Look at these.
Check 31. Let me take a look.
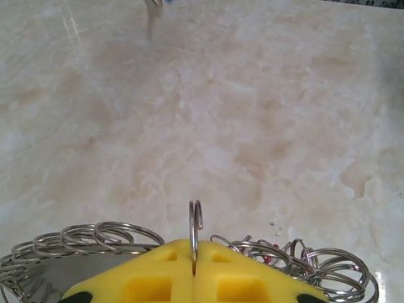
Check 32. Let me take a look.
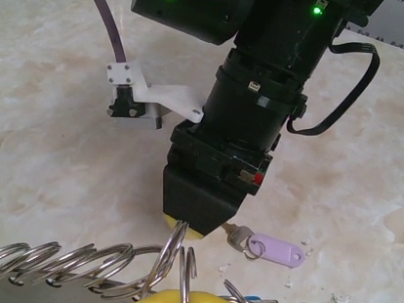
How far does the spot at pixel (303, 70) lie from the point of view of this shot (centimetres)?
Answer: Approximately 24.4 cm.
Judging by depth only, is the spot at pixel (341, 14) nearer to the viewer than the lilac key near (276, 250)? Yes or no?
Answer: yes
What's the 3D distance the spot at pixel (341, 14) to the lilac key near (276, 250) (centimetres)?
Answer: approx 19.5 cm
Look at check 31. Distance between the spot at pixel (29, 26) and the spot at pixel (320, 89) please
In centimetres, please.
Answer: Somewhere around 46.9 cm.
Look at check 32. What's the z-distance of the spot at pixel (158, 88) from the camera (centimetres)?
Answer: It's roughly 28.2 cm from the lens.
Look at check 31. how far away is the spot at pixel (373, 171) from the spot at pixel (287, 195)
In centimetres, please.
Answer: 9.5 cm or so.
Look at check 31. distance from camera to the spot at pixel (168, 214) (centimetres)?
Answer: 31.7 cm or so.
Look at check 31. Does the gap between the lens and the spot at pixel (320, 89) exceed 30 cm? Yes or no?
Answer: yes
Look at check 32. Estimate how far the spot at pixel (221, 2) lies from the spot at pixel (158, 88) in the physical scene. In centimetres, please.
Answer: 8.7 cm
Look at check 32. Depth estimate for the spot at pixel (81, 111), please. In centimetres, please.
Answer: 42.1 cm, roughly.
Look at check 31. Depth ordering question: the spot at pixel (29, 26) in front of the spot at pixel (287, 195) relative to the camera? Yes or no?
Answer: no
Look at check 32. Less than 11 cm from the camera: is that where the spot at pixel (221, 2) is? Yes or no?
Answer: no
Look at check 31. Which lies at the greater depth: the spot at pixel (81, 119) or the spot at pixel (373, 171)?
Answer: The spot at pixel (81, 119) is the farther one.
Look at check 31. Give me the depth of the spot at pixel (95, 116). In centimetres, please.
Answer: 39.8 cm, roughly.
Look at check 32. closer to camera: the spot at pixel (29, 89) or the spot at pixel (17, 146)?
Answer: The spot at pixel (17, 146) sits closer.
